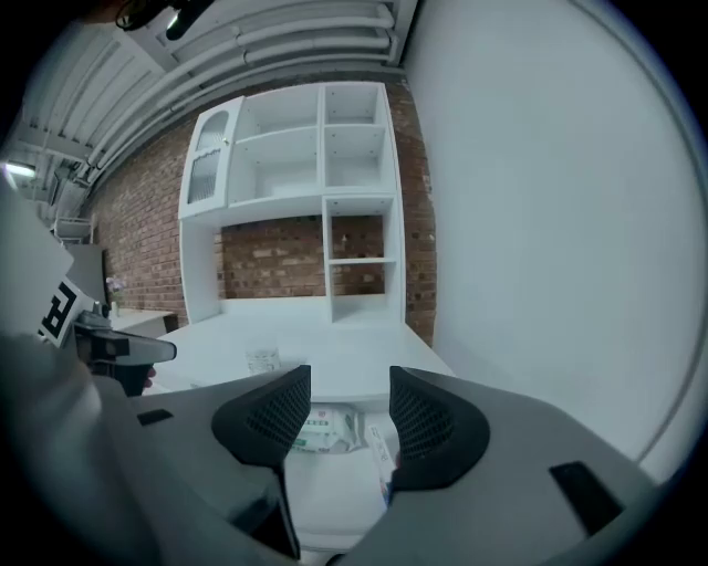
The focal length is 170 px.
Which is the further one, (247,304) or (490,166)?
(247,304)

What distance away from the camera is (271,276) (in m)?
0.880

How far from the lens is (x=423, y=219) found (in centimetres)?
87.8

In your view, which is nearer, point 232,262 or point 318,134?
point 318,134

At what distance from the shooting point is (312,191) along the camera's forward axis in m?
0.563

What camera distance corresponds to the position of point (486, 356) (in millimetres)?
522

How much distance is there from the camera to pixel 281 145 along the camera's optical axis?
1.969 feet

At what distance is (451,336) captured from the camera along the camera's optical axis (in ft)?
2.526

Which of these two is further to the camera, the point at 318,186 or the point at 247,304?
the point at 247,304

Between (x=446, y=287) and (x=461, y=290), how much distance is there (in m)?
0.129

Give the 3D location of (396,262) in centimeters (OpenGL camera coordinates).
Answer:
(16.0, 8.0, -61.2)

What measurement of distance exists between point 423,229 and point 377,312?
54.0cm

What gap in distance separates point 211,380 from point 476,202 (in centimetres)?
100.2

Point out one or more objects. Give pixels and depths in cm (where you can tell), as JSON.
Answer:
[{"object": "tube", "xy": [381, 448]}, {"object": "packet", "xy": [321, 428], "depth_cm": 26.9}, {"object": "brick wall", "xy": [277, 260], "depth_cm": 87.0}]

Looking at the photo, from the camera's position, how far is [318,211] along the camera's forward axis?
75.3 centimetres

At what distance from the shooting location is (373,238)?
87.5 cm

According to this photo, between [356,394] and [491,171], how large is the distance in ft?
2.566

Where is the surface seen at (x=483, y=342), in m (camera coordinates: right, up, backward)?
(0.513, -0.230, -0.542)
